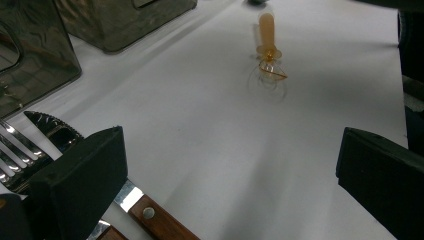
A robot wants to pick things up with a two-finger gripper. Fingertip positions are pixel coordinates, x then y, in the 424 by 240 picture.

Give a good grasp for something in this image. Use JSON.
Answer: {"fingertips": [[250, 38], [281, 42]]}

